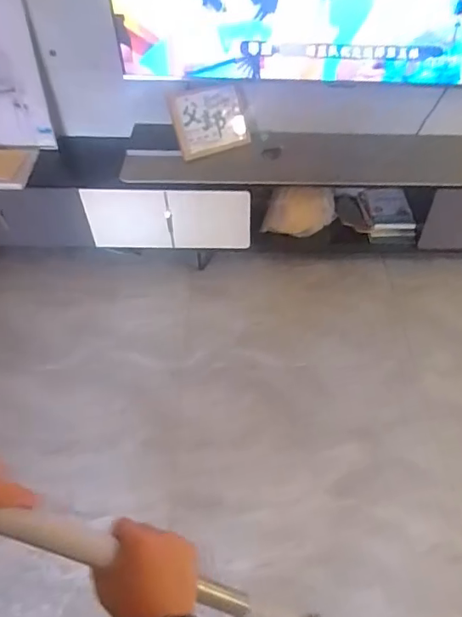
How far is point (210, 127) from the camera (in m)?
1.614
